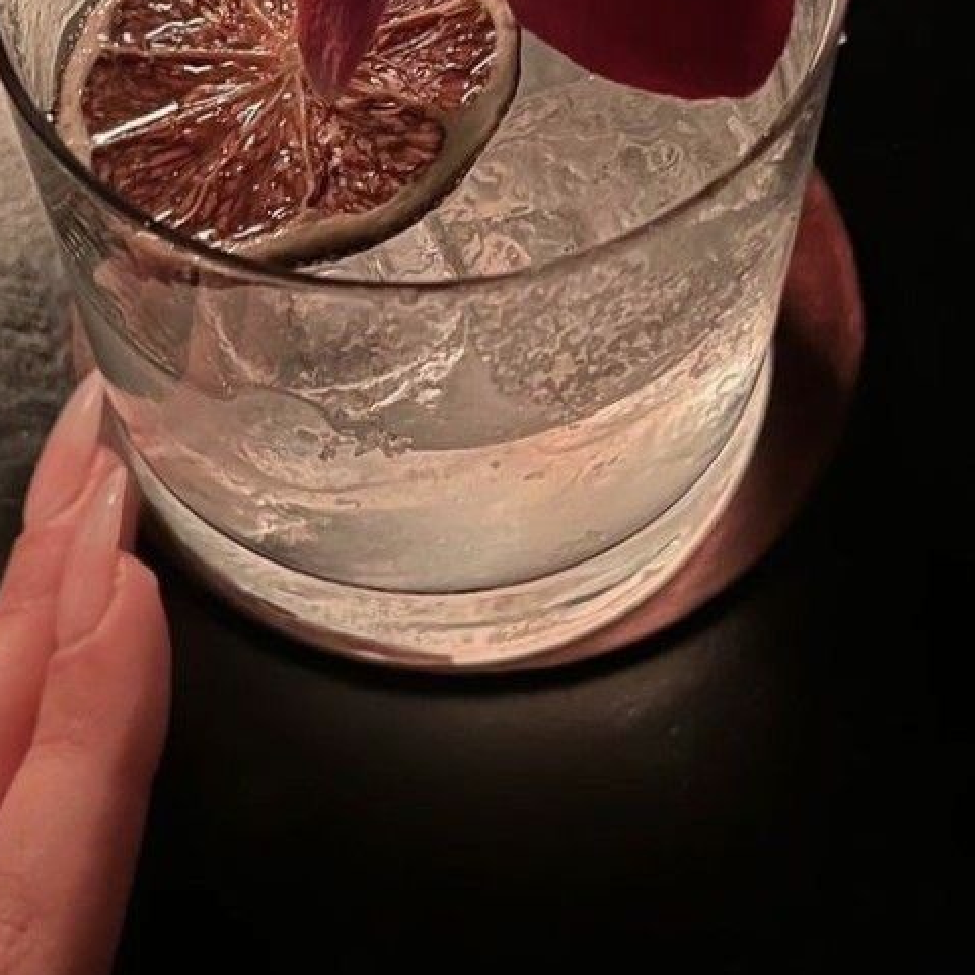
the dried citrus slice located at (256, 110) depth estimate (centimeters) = 34.3
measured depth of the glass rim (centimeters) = 30.3
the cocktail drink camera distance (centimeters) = 33.7
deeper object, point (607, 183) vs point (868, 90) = point (868, 90)
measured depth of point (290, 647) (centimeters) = 37.6
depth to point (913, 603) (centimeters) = 37.6
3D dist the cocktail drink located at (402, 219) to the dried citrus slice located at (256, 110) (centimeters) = 2.0
